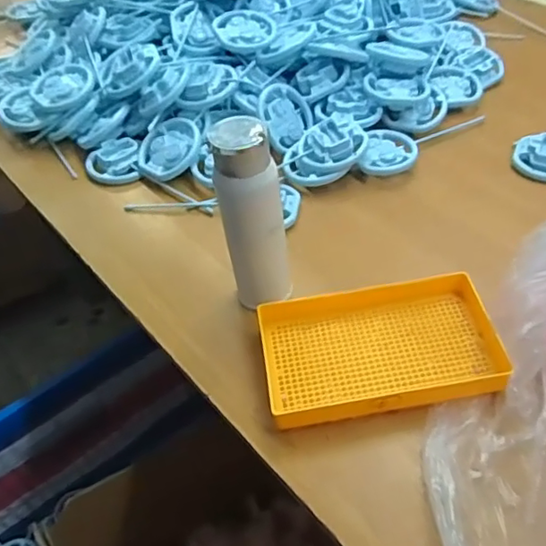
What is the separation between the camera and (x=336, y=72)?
945 millimetres

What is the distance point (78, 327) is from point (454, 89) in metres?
1.570

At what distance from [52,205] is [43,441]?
512 mm

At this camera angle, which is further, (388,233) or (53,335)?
(53,335)

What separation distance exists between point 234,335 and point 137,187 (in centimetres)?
34.7

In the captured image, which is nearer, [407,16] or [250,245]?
[250,245]

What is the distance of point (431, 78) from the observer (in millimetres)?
992

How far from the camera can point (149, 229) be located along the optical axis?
2.674ft

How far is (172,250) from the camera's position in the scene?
0.781 meters

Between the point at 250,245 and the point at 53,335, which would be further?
the point at 53,335

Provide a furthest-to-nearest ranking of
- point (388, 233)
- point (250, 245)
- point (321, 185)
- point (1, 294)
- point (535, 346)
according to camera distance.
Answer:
point (1, 294)
point (321, 185)
point (388, 233)
point (250, 245)
point (535, 346)

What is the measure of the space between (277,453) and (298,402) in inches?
2.32

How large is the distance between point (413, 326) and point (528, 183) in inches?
13.72

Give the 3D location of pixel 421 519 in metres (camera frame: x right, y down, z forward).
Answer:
(0.132, 0.221, 0.467)

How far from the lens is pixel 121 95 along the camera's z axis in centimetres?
97.2

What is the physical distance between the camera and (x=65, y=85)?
39.22 inches

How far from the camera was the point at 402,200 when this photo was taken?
2.690ft

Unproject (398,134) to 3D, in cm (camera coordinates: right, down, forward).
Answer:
(19.9, -21.4, 89.1)

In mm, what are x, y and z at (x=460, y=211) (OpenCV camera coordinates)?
(265, -85, 780)

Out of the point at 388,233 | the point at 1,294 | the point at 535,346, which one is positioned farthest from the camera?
the point at 1,294

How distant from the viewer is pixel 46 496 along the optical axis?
47.06 inches

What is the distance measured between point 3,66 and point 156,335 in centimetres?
79.6

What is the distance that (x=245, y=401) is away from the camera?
586 mm
